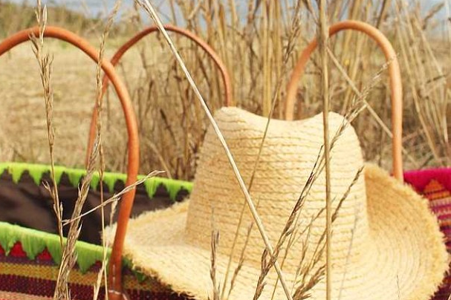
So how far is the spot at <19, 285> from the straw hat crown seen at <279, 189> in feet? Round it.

1 foot

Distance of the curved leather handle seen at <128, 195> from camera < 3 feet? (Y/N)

N

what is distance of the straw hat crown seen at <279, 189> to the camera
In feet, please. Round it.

5 feet

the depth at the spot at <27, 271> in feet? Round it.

5 feet

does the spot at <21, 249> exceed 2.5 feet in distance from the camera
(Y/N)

Y

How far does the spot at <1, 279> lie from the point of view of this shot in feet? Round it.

5 feet

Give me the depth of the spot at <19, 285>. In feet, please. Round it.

5 feet

